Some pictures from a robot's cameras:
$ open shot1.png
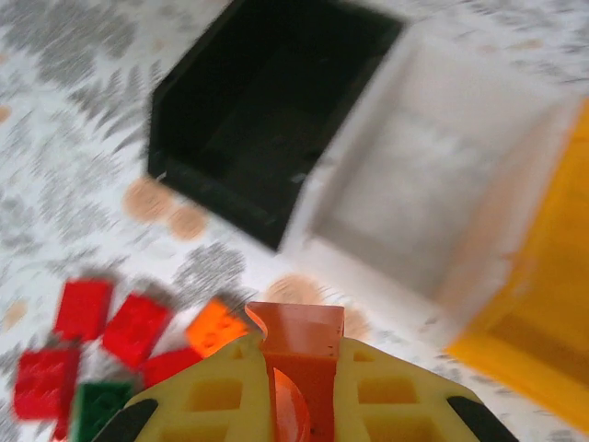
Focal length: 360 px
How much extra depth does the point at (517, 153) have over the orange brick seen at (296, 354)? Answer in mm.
183

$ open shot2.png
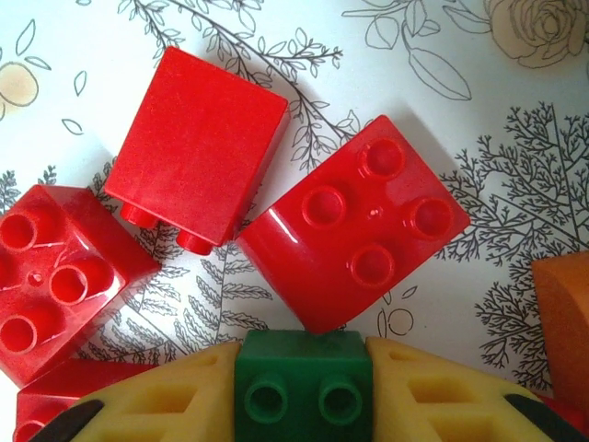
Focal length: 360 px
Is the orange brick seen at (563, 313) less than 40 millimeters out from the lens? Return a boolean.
false

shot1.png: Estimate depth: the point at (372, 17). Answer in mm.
249

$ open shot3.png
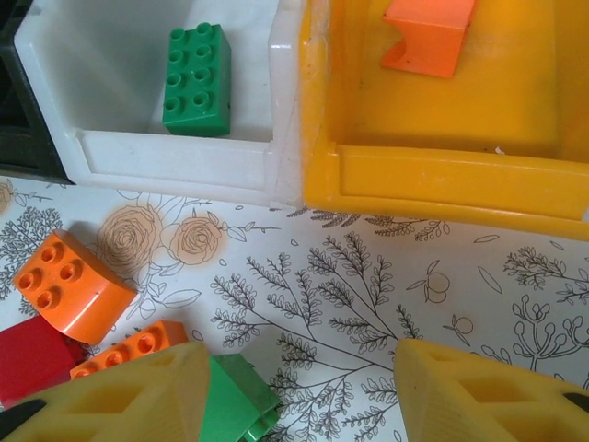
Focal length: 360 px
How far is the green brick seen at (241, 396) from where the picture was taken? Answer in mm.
130

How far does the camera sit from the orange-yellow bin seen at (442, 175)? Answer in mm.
130

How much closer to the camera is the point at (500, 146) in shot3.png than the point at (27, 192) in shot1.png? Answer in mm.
130

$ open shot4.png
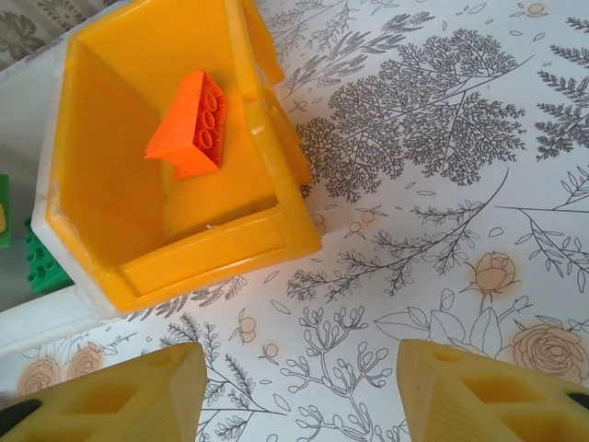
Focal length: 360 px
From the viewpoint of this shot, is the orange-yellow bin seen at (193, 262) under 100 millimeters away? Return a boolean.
false

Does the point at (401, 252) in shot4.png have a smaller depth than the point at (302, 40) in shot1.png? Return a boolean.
true

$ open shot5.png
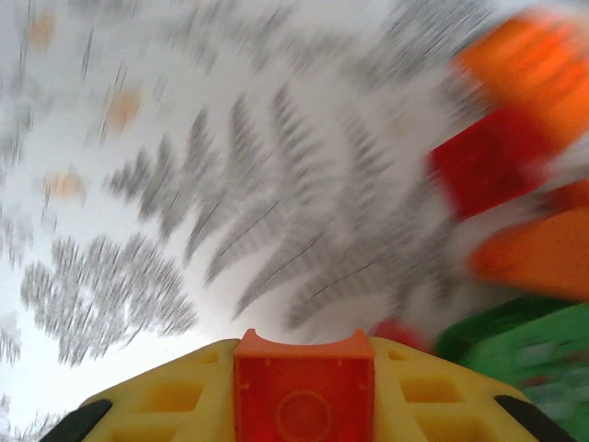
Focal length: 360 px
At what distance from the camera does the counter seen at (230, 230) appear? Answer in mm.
157

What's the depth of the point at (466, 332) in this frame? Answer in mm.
134

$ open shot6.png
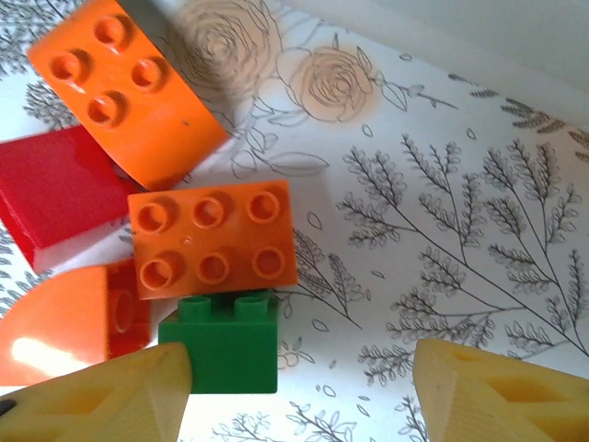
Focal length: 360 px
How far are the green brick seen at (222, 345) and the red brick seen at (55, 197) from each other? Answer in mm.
64

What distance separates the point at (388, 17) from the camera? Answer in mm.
96

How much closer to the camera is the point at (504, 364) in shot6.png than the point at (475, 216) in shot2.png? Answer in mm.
24

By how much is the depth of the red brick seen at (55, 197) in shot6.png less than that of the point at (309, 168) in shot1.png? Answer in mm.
112

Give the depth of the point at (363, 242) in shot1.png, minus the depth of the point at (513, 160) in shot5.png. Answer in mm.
142

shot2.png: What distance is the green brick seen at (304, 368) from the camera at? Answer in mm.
79

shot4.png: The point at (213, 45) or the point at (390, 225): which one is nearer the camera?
point at (390, 225)

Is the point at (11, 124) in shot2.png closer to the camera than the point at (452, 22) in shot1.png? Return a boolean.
true

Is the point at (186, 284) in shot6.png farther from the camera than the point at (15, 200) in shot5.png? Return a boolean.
false

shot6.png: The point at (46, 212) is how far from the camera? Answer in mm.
99

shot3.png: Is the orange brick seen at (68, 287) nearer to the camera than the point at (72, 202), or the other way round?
orange brick seen at (68, 287)

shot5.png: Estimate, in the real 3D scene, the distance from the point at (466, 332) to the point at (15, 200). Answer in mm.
199

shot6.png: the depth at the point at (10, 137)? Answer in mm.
123

